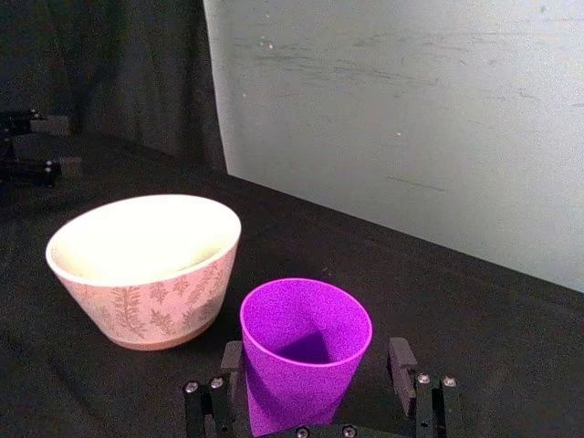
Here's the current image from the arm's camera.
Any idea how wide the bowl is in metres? 0.13 metres.
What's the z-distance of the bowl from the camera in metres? 0.33 metres.
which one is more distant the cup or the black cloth The black cloth.
